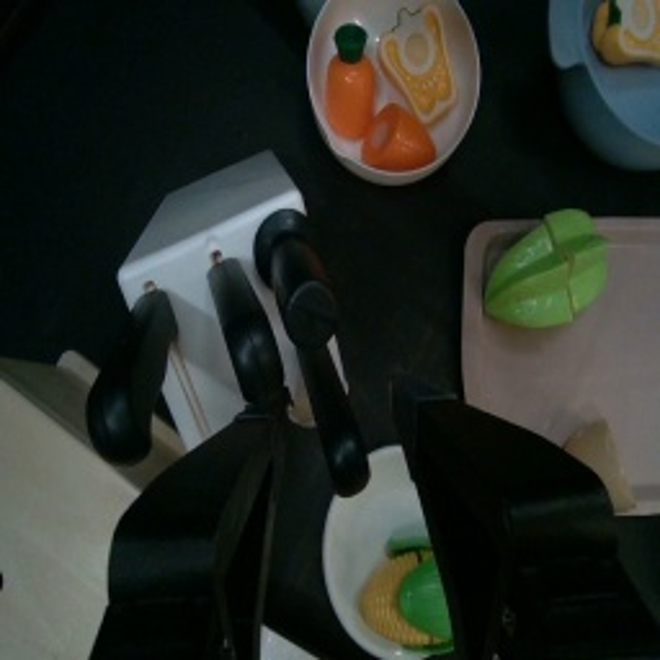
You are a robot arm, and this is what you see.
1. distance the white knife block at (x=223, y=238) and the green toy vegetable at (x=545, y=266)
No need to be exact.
19 cm
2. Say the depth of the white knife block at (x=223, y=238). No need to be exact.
15 cm
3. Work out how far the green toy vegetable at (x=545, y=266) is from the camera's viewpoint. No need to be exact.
24 cm
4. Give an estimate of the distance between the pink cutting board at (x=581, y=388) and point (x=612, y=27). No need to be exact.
19 cm
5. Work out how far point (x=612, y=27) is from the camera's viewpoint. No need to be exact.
28 cm
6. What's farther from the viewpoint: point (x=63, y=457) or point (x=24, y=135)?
Point (x=24, y=135)
